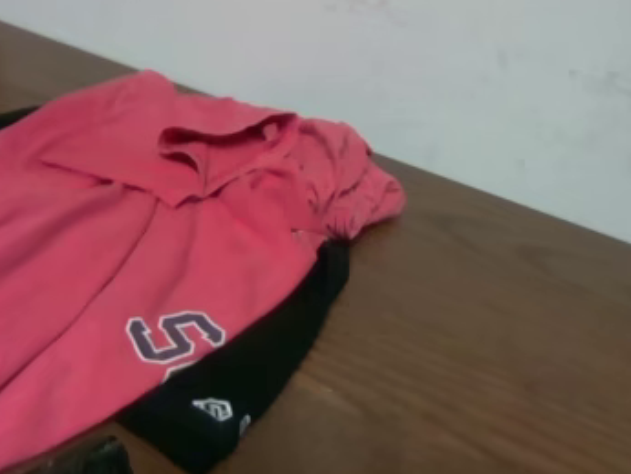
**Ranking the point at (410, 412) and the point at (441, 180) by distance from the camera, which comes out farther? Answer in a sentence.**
Of the pair the point at (410, 412) and the point at (441, 180), the one farther out is the point at (441, 180).

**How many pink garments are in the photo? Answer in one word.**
One

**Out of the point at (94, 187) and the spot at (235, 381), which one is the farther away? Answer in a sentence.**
In this photo, of the point at (94, 187) and the spot at (235, 381), the more distant one is the point at (94, 187).

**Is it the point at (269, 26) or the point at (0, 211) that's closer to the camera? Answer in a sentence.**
Comparing the point at (269, 26) with the point at (0, 211), the nearer to the camera is the point at (0, 211).

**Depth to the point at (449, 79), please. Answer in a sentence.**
Measured from the camera, the point at (449, 79) is 22.8 inches away.

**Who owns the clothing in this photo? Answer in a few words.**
Can't tell from the photo.

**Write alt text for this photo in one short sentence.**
A pink garment with dark lettering lies over black fabric on a brown wooden surface beside a pale wall.

